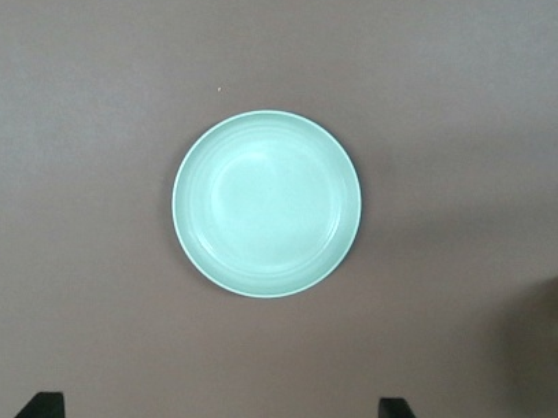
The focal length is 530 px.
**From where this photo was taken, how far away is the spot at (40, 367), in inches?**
I'd estimate 22.4 inches.

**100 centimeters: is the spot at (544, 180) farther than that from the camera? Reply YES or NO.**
NO

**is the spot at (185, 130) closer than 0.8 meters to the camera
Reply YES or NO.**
YES

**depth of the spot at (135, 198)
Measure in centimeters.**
I'd estimate 55.1 centimeters.

